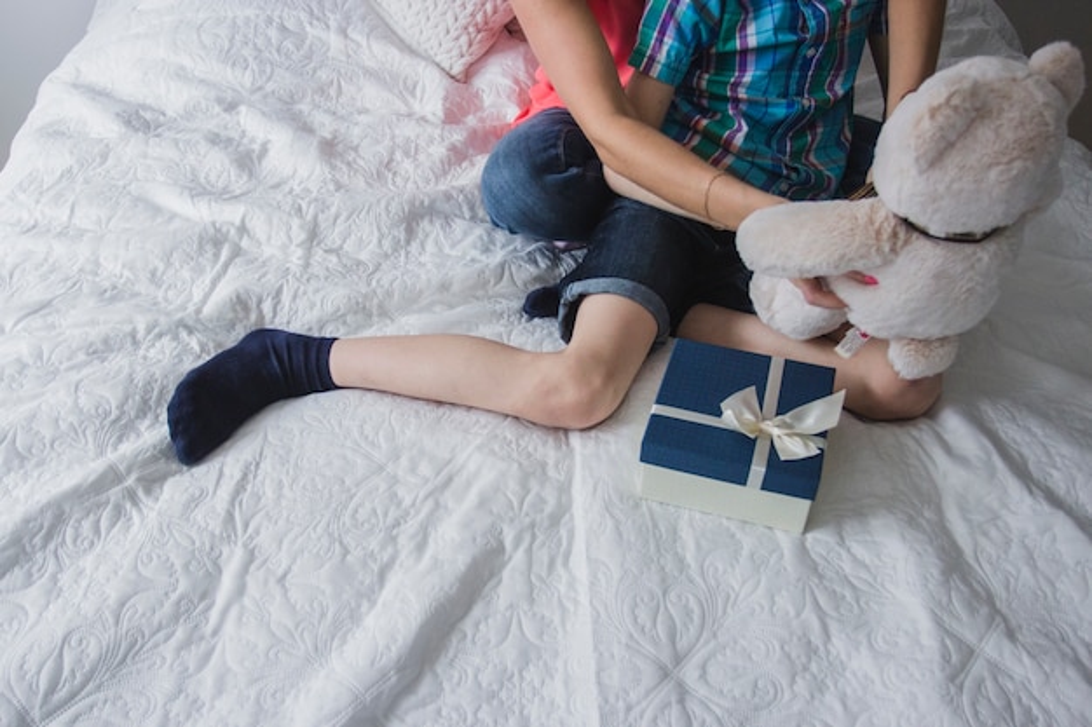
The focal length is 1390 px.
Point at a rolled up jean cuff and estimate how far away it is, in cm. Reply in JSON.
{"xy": [611, 288], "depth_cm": 130.7}
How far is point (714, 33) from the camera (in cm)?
134.5
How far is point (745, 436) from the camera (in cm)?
116.5
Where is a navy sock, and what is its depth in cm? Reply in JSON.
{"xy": [243, 387], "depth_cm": 126.3}
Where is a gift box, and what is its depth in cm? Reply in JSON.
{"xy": [738, 434], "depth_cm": 116.8}
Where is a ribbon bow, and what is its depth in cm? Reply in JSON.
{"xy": [785, 424], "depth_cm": 116.6}
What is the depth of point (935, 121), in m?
1.034
